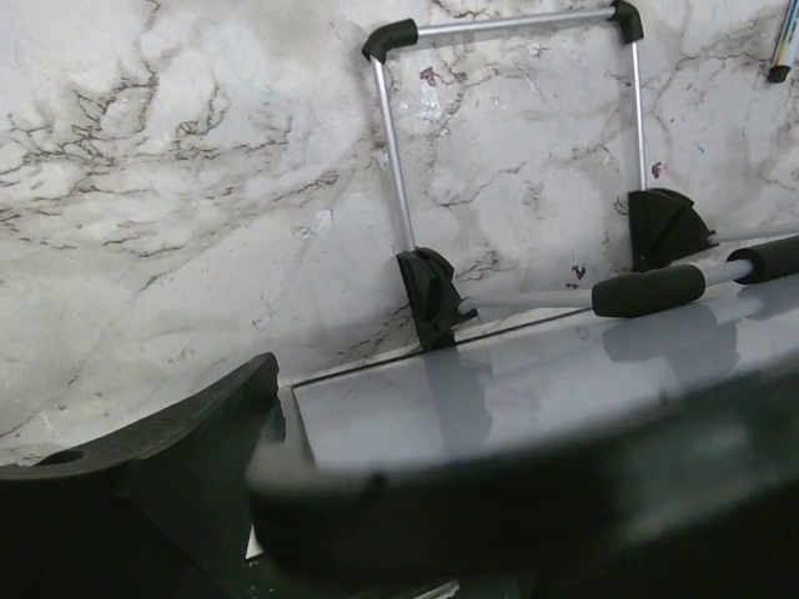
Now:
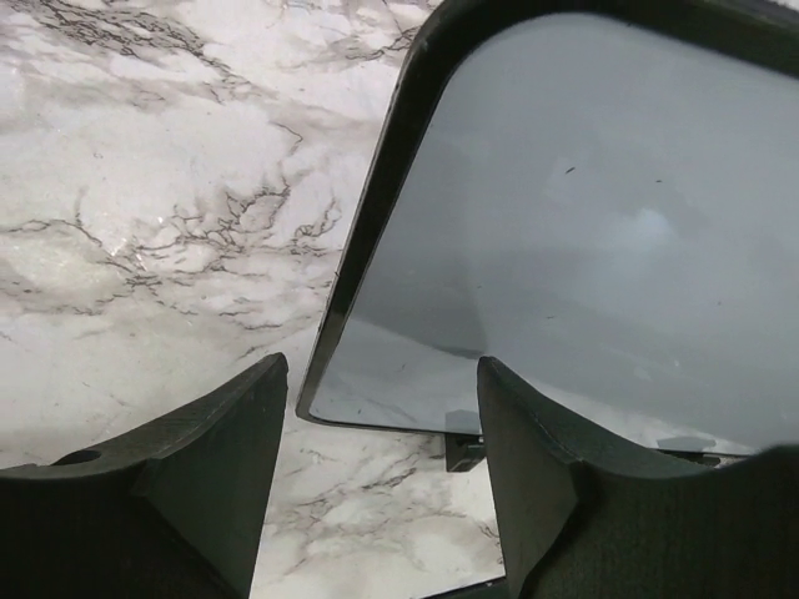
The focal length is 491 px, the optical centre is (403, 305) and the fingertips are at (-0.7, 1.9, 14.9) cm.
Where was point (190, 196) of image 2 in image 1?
[27, 100]
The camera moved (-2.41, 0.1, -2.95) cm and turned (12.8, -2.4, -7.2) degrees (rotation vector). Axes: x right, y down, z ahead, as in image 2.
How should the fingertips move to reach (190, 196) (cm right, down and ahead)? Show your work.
Same point in image 1: (27, 100)
Lens distortion: small
Without the rotation = (27, 100) rotated by (-12.8, 2.4, 7.2) degrees = (103, 184)
Disparity in x = 103 - 190 = -87 px
Pixels from centre = 103 - 403 = -300 px
Depth = (focal length * move right - pixels from centre * move ahead) / disparity = (491 * (-2.41) - (-300) * (-2.95)) / (-87) = (-1183.31 - 885) / (-87) = -2068.31 / (-87) = 23.8 cm
Right of the camera = (x - centre x) * depth / focal length = (190 - 403) * 23.8 / 491 = -10.3 cm
Down from the camera = (y - centre y) * depth / focal length = (196 - 305) * 23.8 / 491 = -5.3 cm
From the fingertips = (right, down, depth) - fingertips = (-10.3, -5.3, 23.8) - (-0.7, 1.9, 14.9) = (-9.6, -7.2, 8.9) cm
Between the fingers? no
